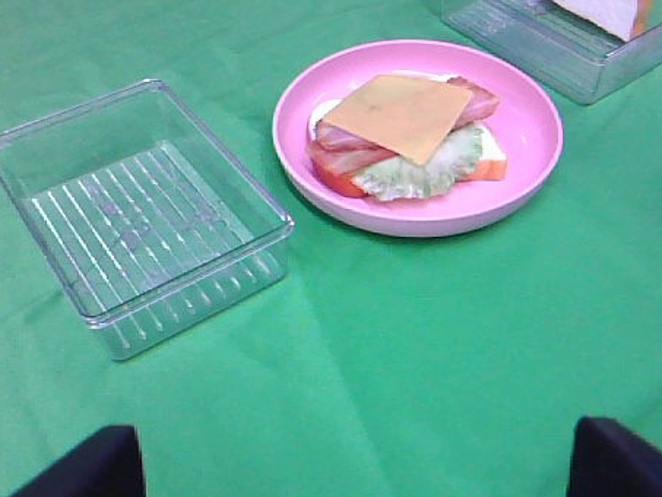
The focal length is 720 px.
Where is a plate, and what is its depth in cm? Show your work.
Location: (523, 123)
Edges: (274, 138), (561, 138)
Apparent span = 561 - 274 = 287 px
Physical span ≈ 20.7 cm
Distance from the camera = focal length * physical span / apparent span = 720 * 20.7 / 287 = 51.9 cm
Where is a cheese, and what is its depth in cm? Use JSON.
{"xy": [404, 113], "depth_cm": 52.7}
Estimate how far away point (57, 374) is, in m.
0.423
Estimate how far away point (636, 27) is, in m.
0.634
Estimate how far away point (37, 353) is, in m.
0.433
